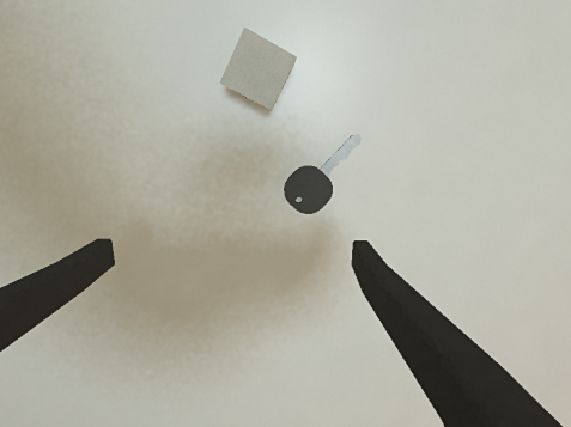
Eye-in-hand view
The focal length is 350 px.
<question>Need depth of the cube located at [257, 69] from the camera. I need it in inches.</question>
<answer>Its depth is about 6.6 inches.</answer>
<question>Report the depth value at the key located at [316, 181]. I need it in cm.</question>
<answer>About 21.0 centimetres.</answer>
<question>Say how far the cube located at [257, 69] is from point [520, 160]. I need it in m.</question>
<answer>I'd say 0.168 metres.</answer>
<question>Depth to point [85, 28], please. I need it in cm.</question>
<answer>I'd say 18.7 centimetres.</answer>
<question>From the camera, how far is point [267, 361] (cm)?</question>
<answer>The camera is 24.7 centimetres from point [267, 361].</answer>
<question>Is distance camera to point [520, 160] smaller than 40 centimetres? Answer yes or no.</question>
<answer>yes</answer>
